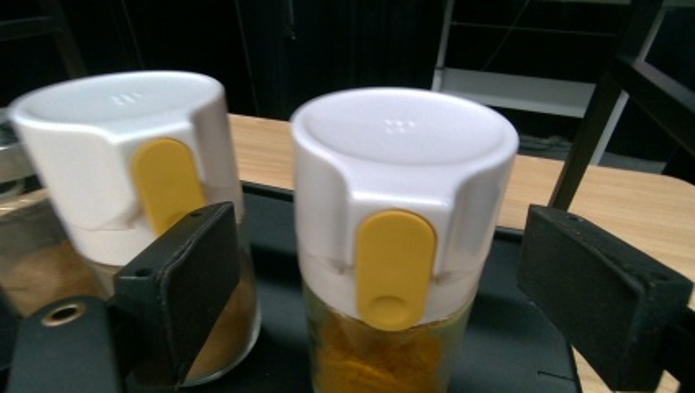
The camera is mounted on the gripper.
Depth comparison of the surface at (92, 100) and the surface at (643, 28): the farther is the surface at (643, 28).
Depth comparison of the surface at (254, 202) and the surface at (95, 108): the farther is the surface at (254, 202).
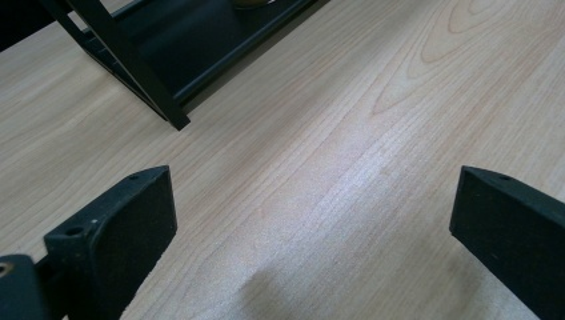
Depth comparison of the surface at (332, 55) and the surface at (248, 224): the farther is the surface at (332, 55).
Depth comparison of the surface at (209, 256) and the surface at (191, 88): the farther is the surface at (191, 88).
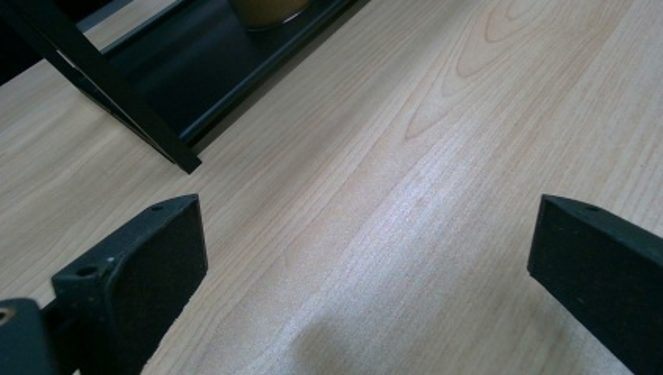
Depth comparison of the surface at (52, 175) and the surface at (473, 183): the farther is the surface at (52, 175).
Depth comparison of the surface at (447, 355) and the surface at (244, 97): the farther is the surface at (244, 97).
